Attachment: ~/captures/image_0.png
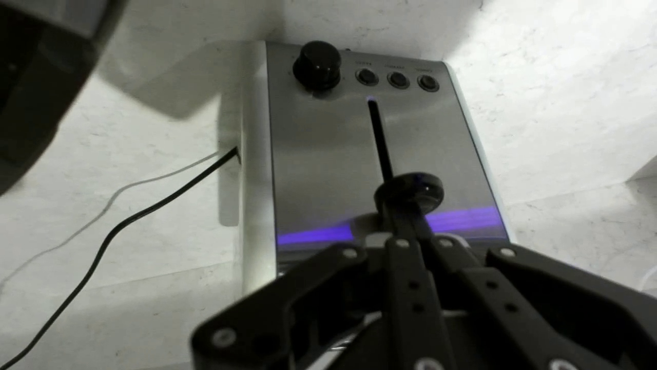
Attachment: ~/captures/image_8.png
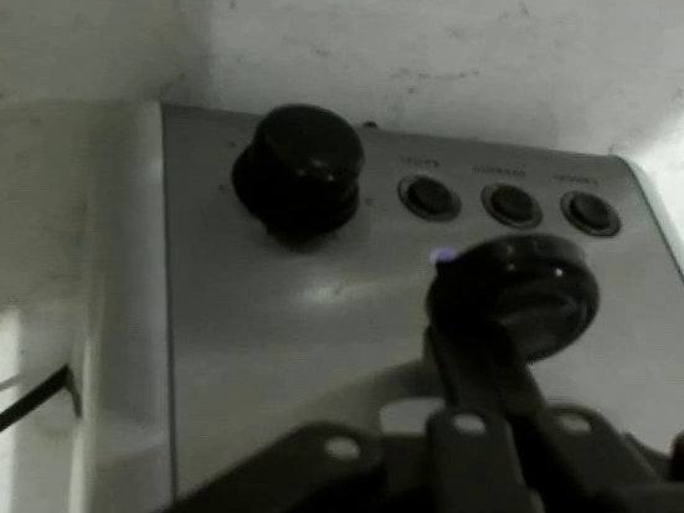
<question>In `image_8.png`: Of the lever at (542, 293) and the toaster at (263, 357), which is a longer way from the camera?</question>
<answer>Of the lever at (542, 293) and the toaster at (263, 357), the more distant from the viewpoint is the toaster.</answer>
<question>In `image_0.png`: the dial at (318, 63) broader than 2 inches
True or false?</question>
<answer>False.</answer>
